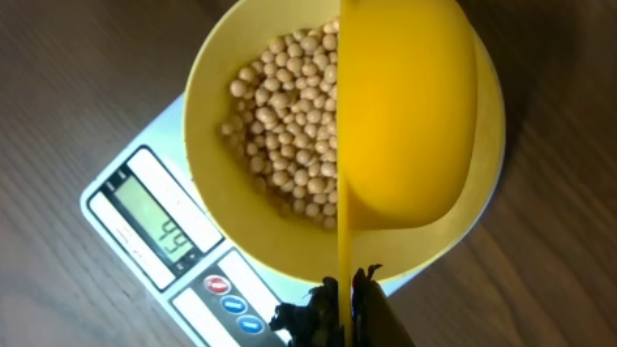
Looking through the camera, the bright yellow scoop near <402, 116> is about 85 millimeters away.
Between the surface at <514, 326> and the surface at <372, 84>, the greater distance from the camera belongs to the surface at <514, 326>.
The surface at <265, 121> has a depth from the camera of 190 millimeters.
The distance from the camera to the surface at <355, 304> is 78 millimeters.
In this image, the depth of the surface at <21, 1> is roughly 253 millimeters.
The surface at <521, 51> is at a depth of 218 millimeters.
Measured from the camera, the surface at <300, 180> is 192 millimeters away.
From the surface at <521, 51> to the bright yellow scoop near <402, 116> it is 172 millimeters.
